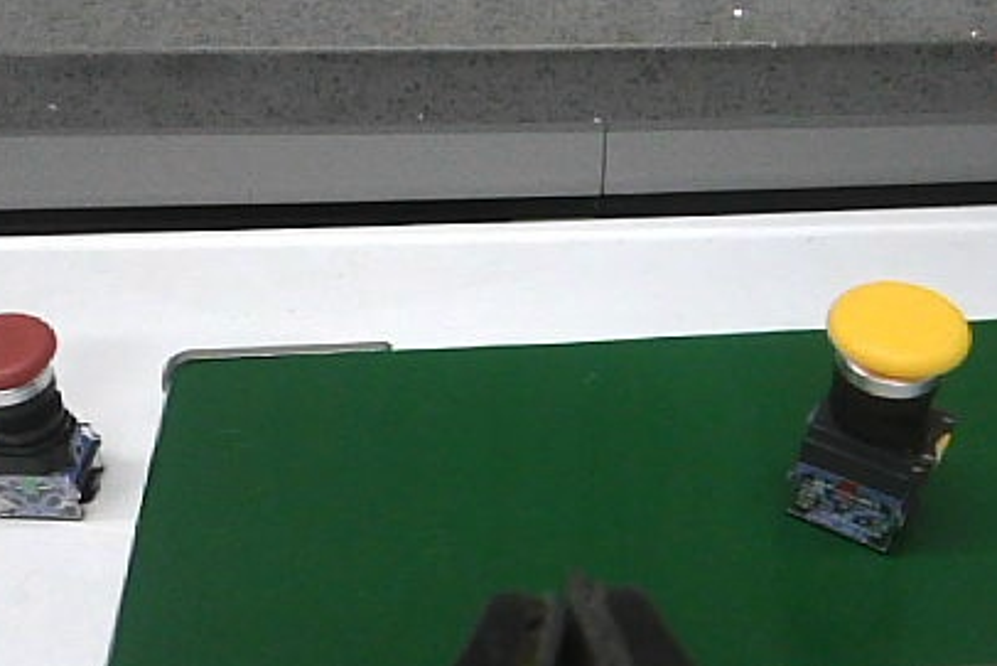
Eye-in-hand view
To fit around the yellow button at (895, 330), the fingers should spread 37 mm.
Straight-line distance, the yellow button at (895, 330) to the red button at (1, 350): 301 mm.
